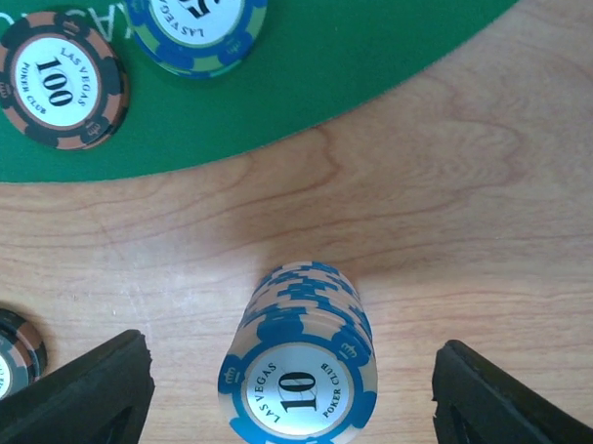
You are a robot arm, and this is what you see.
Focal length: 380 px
Please identify which of pixel 382,443 and pixel 215,174 is nearest the camera. Tell me briefly.
Pixel 215,174 is nearer.

What's the z-distance of pixel 355,212 from the camera? Tell me briefly.
Close to 13.2cm.

I want to know how far pixel 63,197 is from the camera. Tell me briefly.
Maybe 13.3cm.

Work out how far pixel 454,211 is from the camera's viewpoint. Tell me briefly.
Close to 13.2cm.

In this picture, how far from the camera is pixel 477,275? Tell me briefly.
Close to 13.7cm.

